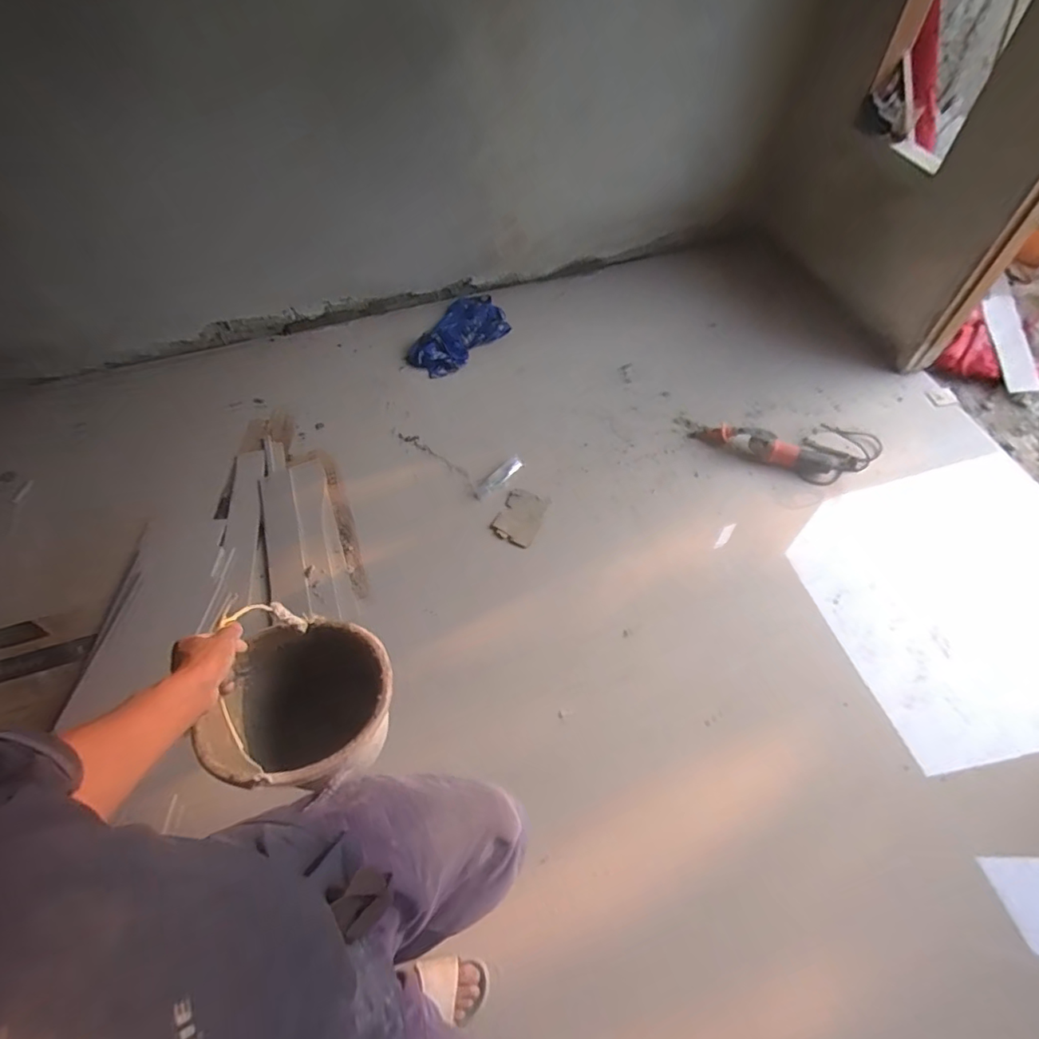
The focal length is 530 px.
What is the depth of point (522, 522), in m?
1.622
